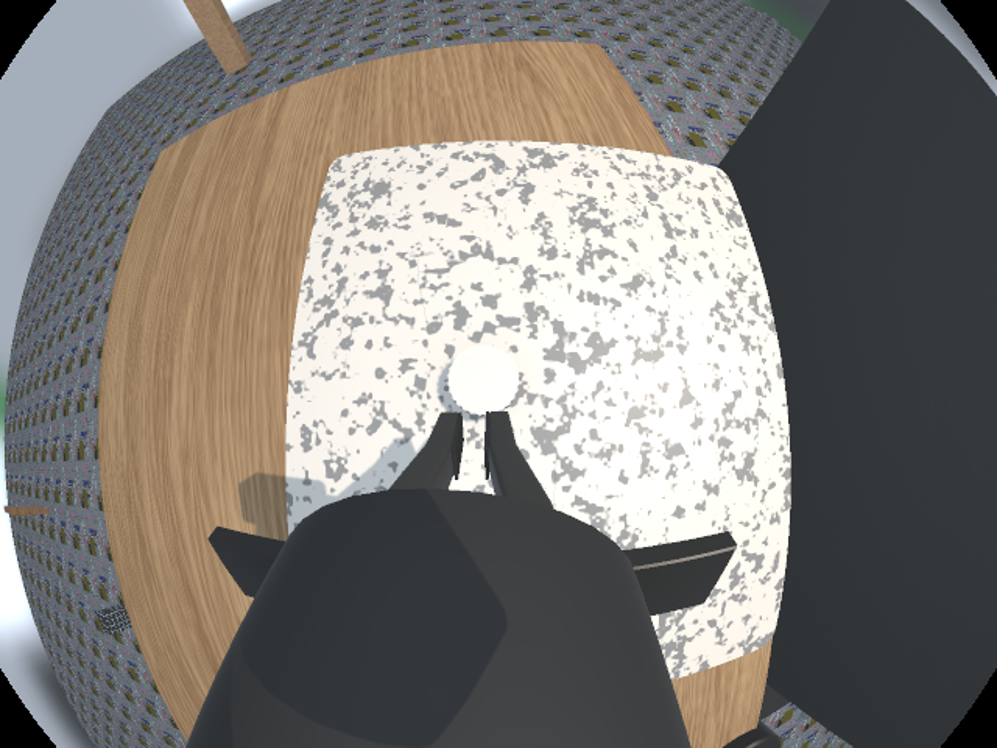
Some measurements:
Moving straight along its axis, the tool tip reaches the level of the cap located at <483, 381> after 0.052 meters.
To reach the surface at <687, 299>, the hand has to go right.
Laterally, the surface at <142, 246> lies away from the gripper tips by 0.372 meters to the left.
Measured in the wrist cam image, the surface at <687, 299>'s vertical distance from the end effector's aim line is 0.040 meters up.
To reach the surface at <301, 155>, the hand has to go left.
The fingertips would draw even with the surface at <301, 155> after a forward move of 0.175 meters.
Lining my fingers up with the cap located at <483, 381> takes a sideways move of 0.002 meters to the right.
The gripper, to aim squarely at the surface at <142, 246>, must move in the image up.
